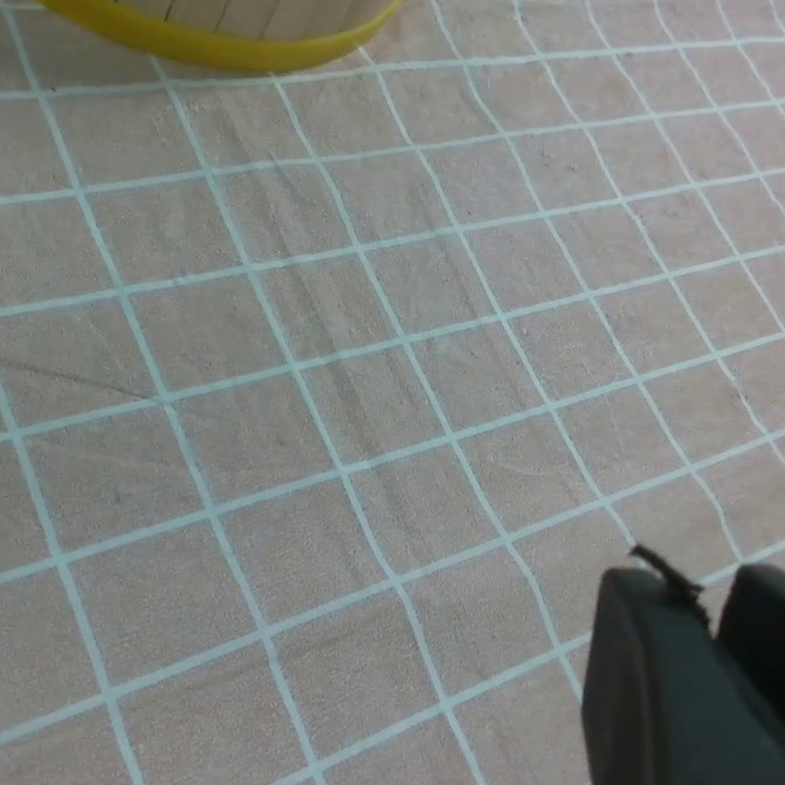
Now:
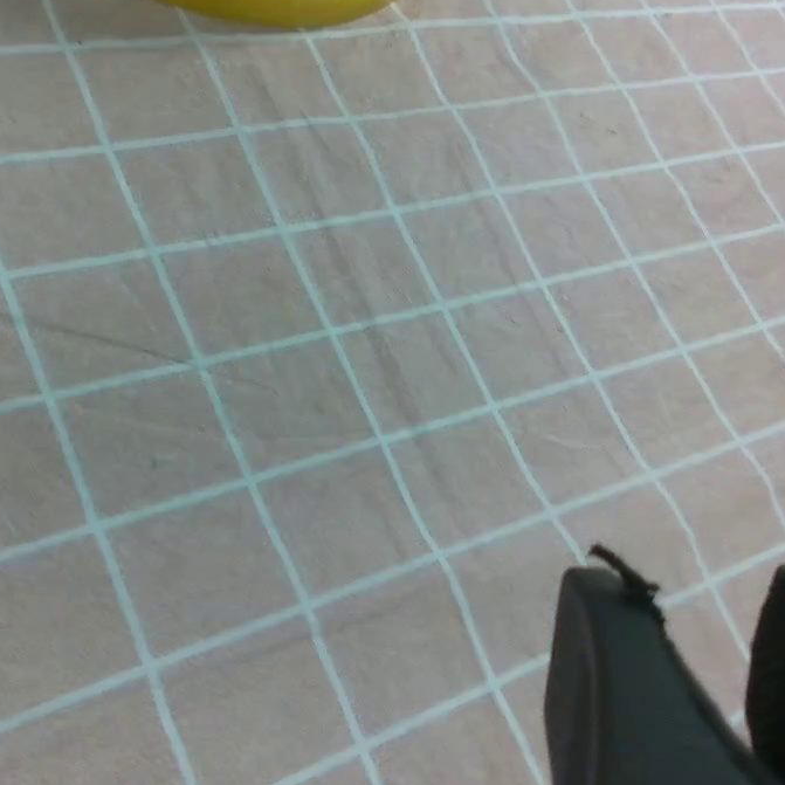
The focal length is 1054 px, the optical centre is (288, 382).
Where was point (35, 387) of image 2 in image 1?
[2, 425]
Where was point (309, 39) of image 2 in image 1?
[278, 83]
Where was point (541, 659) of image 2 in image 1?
[495, 679]
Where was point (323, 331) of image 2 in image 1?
[286, 366]
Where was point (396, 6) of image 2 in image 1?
[363, 50]
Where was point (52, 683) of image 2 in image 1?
[14, 713]
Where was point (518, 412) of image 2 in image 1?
[476, 442]
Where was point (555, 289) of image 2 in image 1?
[514, 323]
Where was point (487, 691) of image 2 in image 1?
[439, 712]
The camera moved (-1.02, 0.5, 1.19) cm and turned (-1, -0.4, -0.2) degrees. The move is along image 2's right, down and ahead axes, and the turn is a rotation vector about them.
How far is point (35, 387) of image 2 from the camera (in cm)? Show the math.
Match in image 1: (2, 425)
Lens distortion: small
Corrected for the turn = (2, 425) rotated by (1, 0.4, 0.2) degrees = (10, 406)
Disparity in x = 10 − 35 = -25 px
Pixels from centre = 10 − 288 = -278 px
Depth = (focal length × move right − pixels from centre × move ahead) ÷ disparity = (1054 × (-1.02) − (-278) × 1.19) ÷ (-25) = (-1075.08 − (-330.82)) ÷ (-25) = -744.26 ÷ (-25) = 29.8 cm
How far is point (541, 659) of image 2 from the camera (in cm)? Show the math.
Match in image 1: (495, 679)
Lens distortion: small
Corrected for the turn = (495, 679) rotated by (1, 0.4, 0.2) degrees = (501, 660)
Disparity in x = 501 − 541 = -40 px
Pixels from centre = 501 − 288 = 213 px
Depth = (focal length × move right − pixels from centre × move ahead) ÷ disparity = (1054 × (-1.02) − 213 × 1.19) ÷ (-40) = (-1075.08 − 253.47) ÷ (-40) = -1328.55 ÷ (-40) = 33.2 cm
